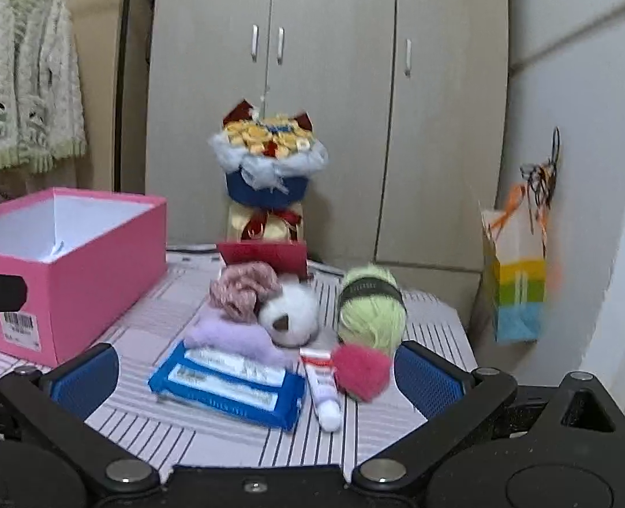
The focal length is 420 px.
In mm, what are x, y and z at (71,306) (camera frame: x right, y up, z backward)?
(-222, -50, -354)

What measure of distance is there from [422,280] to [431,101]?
0.525 metres

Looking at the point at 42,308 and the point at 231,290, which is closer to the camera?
the point at 42,308

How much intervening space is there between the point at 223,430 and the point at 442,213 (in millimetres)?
1037

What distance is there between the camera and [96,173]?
132.9 cm

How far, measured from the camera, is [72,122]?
3.760ft

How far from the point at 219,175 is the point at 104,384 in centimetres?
114.8

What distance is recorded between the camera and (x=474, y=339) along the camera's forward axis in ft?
4.273

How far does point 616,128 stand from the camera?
578 millimetres

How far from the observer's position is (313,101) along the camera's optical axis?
1.140m

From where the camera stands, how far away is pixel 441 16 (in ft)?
3.453

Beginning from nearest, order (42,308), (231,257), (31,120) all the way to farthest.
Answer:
(42,308) < (231,257) < (31,120)

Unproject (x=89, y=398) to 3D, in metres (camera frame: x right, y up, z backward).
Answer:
(-0.058, -0.039, -0.098)

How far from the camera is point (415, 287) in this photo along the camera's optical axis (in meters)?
1.286

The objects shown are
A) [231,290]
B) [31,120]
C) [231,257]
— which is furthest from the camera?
[31,120]

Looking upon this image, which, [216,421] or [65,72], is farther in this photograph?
[65,72]

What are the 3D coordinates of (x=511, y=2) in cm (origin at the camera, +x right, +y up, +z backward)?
(66.0, 78.0, -109.2)

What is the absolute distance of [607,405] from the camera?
0.074 meters

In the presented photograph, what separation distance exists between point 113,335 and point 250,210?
2.085 ft

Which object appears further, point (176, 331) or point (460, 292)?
point (460, 292)

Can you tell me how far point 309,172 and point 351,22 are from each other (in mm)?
485

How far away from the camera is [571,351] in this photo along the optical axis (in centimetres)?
67.0

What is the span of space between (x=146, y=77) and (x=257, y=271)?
1.282m
